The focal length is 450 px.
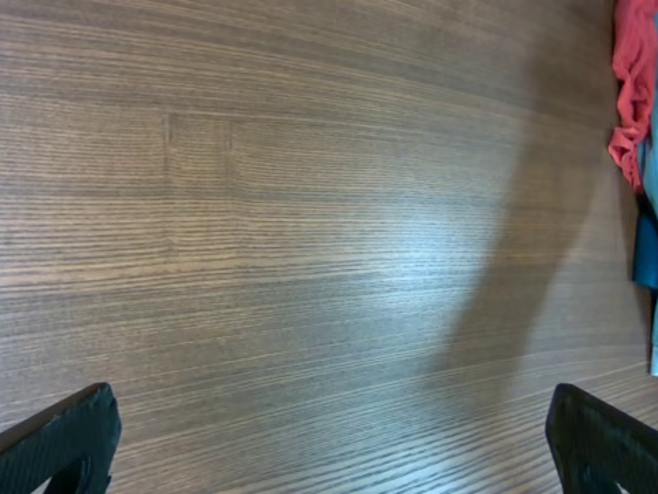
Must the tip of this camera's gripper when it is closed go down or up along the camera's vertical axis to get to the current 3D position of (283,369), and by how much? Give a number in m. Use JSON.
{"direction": "down", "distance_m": 0.044}

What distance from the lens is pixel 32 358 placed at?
0.219m

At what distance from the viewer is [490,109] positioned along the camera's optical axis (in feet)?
1.311

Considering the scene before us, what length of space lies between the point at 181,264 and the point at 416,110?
0.218 meters

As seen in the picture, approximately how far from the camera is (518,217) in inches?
16.03

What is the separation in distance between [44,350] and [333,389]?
17.0 centimetres

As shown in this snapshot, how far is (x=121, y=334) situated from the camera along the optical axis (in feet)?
0.786

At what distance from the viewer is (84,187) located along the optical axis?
0.236 meters

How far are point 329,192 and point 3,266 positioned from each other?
0.190 metres

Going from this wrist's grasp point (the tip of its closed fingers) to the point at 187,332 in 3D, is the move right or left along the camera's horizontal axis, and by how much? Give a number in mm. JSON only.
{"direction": "left", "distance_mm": 82}

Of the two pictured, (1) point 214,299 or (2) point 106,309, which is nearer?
(2) point 106,309

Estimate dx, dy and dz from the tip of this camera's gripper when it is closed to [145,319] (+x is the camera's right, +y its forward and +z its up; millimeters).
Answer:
(-102, 151, -6)

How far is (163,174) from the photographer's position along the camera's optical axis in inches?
10.11

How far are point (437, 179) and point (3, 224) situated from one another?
29.0 cm

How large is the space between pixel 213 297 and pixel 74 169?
0.330ft

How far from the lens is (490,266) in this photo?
38.3 cm

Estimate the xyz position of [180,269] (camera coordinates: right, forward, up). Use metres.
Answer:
(-0.086, 0.257, -0.013)

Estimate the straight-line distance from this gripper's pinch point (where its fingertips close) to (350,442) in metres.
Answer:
0.230

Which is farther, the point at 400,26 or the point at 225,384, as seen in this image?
the point at 400,26

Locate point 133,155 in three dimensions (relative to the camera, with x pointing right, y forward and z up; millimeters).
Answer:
(-109, 250, 51)

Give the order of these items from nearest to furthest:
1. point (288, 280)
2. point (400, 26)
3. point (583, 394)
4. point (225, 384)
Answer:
point (583, 394) < point (225, 384) < point (288, 280) < point (400, 26)

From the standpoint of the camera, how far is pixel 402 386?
1.075ft

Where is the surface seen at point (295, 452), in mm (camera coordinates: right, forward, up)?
(-21, 282, -131)

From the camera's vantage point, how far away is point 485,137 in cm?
39.4

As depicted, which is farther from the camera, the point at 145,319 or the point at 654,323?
the point at 654,323

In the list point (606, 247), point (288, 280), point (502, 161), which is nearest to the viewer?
point (288, 280)

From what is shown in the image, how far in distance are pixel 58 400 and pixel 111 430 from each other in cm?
16.2
